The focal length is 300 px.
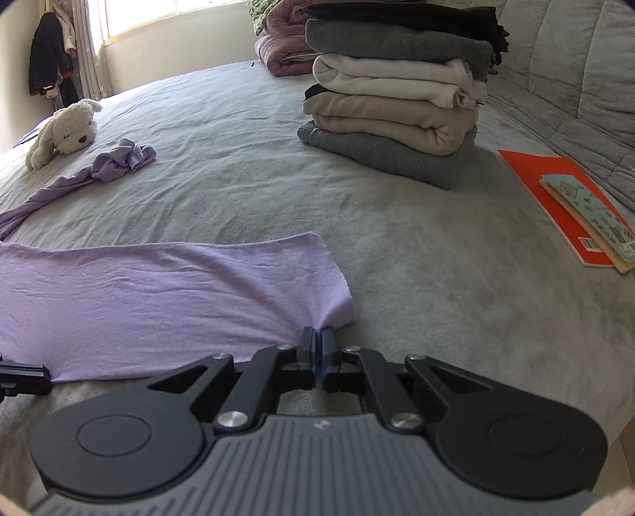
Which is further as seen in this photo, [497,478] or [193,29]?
[193,29]

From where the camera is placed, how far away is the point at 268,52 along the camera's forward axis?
0.773m

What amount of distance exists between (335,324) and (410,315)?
4.6 cm

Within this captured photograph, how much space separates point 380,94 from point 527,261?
0.216 metres

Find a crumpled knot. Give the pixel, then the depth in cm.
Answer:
[123, 159], 33.2 cm

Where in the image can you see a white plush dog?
[64, 131]

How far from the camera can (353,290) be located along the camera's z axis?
0.613 feet

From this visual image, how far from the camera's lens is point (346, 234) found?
228 mm

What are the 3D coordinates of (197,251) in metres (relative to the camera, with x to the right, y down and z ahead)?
(-0.091, -0.009, 0.209)

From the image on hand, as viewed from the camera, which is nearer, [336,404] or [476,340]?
[336,404]

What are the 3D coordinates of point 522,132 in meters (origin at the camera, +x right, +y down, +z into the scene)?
(0.369, -0.239, 0.405)

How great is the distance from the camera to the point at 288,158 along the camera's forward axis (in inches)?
12.98

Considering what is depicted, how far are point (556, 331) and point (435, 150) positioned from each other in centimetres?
20.6

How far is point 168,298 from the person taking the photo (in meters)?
0.181

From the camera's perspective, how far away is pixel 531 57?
0.380 metres

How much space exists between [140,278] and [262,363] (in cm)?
16.3

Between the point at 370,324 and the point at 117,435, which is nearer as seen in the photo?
the point at 117,435

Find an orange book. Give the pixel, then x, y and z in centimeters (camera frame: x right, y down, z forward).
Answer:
[549,201], at (27.0, -7.3, 26.4)

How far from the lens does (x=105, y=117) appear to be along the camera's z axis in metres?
0.692

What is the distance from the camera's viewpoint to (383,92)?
0.263m
